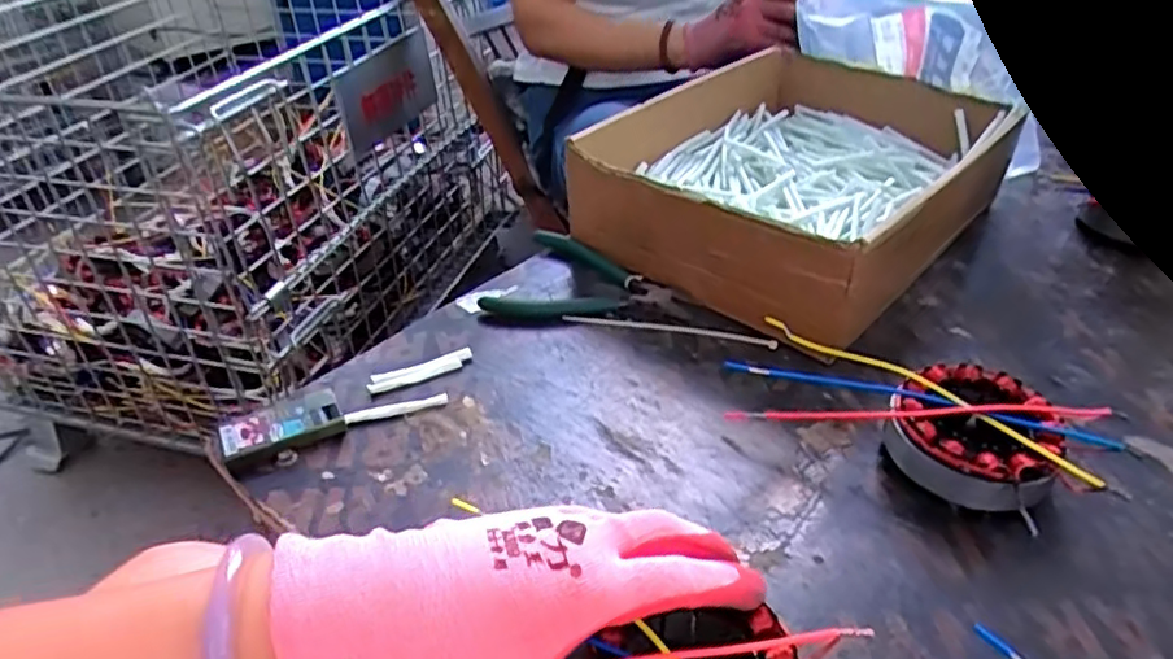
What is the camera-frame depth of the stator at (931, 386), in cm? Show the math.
Edge pixels: (762, 318), (1125, 494)
Actual span across the line of sight ≈ 23.2 cm
Span in pixels = √((1125 − 762)² + (494 − 318)²) = 403 px
Focal length ≈ 750 px
Depth = focal length × actual span ÷ span in pixels = 750 × 23.2 ÷ 403 = 43.2 cm
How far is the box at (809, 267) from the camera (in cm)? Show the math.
Edge pixels: (567, 140), (958, 236)
Actual span across the line of sight ≈ 33.5 cm
Span in pixels = √((958 − 567)² + (236 − 140)²) = 403 px
Depth = focal length × actual span ÷ span in pixels = 750 × 33.5 ÷ 403 = 62.3 cm
